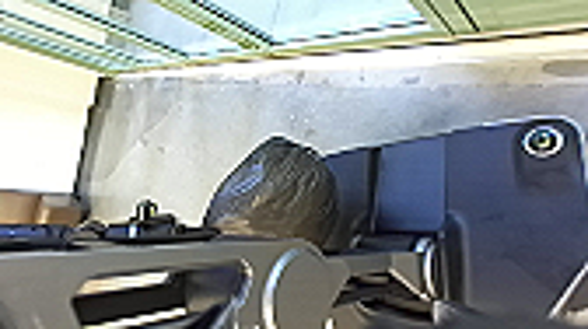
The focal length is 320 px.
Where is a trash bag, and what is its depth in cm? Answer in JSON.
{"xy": [274, 197], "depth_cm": 54.2}
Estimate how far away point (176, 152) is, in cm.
220.7
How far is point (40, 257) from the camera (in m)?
0.21
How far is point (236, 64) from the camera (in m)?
1.81
